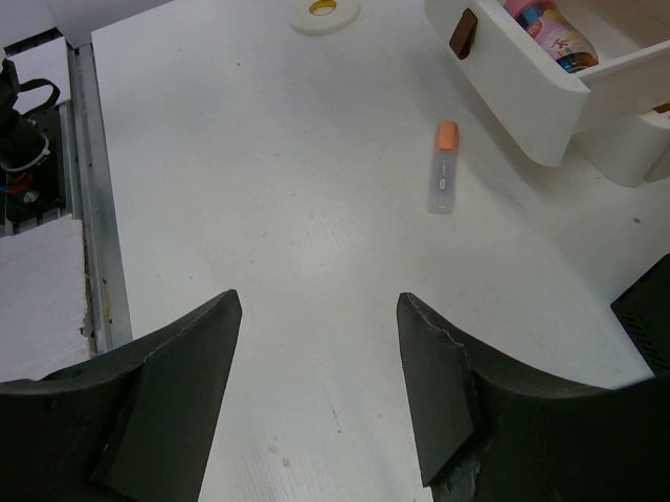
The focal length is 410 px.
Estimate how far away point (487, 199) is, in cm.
41.2
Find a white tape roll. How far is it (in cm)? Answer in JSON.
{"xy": [306, 20], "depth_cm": 60.8}
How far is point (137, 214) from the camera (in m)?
0.471
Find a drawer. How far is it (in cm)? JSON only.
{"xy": [542, 104], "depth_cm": 29.8}
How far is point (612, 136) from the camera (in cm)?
37.1
